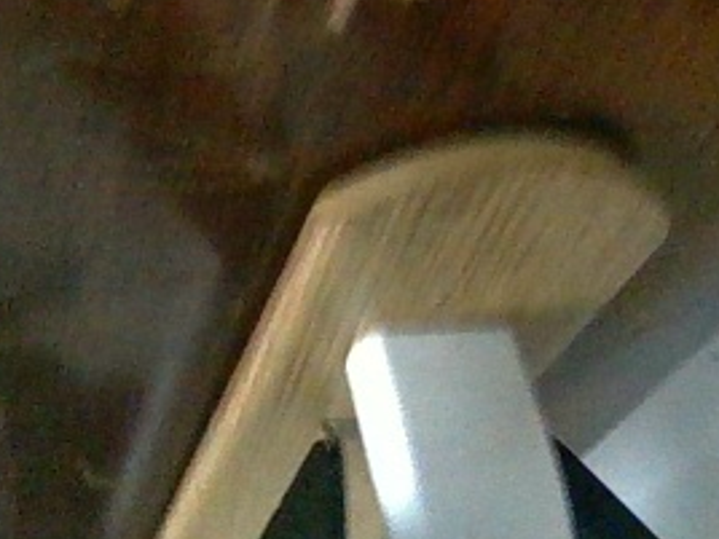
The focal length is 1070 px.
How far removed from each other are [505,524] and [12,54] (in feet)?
0.154

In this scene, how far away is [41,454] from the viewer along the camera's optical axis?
0.101 meters

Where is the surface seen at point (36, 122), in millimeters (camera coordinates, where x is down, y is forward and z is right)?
(-9, 65, -20)

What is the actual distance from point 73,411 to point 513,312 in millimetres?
40

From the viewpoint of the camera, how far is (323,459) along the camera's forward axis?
0.091m

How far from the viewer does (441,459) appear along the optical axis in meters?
0.079

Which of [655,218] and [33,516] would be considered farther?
[33,516]

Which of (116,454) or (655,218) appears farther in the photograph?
(116,454)

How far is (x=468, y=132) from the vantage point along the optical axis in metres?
0.071

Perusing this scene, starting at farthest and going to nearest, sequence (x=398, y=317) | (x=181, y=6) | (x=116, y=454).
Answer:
1. (x=116, y=454)
2. (x=398, y=317)
3. (x=181, y=6)

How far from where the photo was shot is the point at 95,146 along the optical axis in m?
0.067

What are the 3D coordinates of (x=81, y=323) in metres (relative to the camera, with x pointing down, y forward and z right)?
(0.004, 0.082, -0.022)

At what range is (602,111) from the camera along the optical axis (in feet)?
0.237

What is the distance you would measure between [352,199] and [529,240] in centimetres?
1.4

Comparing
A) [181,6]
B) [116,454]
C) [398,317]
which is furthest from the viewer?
[116,454]

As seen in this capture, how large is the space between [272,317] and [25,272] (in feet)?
0.061

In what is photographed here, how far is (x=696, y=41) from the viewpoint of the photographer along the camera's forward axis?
6.9 centimetres

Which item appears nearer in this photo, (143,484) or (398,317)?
(398,317)

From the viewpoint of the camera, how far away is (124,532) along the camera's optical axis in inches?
4.70

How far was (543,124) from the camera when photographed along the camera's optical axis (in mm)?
72

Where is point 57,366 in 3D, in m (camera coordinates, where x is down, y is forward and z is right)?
(0.008, 0.087, -0.025)

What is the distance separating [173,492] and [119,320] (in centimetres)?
3.5
